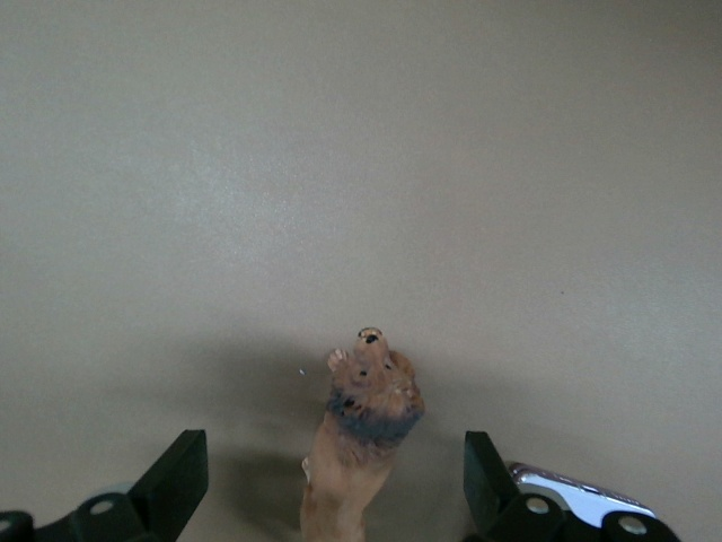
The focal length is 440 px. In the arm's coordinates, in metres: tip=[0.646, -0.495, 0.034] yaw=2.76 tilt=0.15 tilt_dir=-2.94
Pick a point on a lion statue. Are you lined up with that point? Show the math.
Lion statue: pixel (359, 436)
Where the gripper would land: (336, 436)
Offset right in the picture ≈ 0.008 m
Offset up in the picture ≈ 0.001 m
Picture right, in the arm's axes = (cos(yaw), sin(yaw)) = (cos(2.76), sin(2.76)) = (-0.928, 0.372)
Picture up, in the arm's axes = (-sin(yaw), cos(yaw)) = (-0.372, -0.928)
Move = offset right × picture right + offset up × picture up = 0.008 × (-0.928, 0.372) + 0.001 × (-0.372, -0.928) = (-0.008, 0.002) m
Target = tip + move = (0.646, -0.495) + (-0.008, 0.002) = (0.638, -0.493) m
Distance to move = √((-0.008)² + 0.002²) = 0.008 m
Lined up (within 0.02 m)? 0.008 < 0.02, so yes
